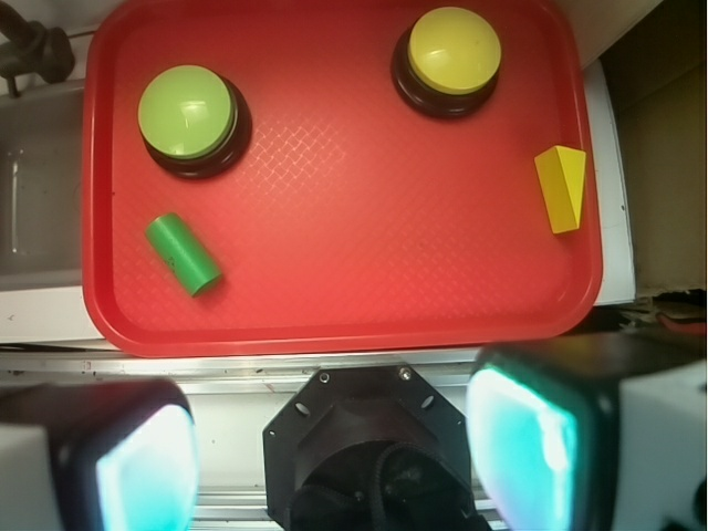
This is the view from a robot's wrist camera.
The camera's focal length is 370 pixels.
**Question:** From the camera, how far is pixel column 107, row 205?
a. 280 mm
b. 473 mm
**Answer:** a

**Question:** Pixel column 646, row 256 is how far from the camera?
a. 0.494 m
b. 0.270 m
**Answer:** b

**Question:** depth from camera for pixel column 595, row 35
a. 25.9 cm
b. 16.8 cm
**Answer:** a

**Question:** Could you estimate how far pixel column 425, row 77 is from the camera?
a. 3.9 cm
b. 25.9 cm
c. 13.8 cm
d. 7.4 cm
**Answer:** b

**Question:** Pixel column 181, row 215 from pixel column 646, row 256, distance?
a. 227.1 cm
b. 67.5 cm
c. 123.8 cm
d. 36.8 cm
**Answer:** d

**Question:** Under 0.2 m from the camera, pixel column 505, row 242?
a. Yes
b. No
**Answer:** b

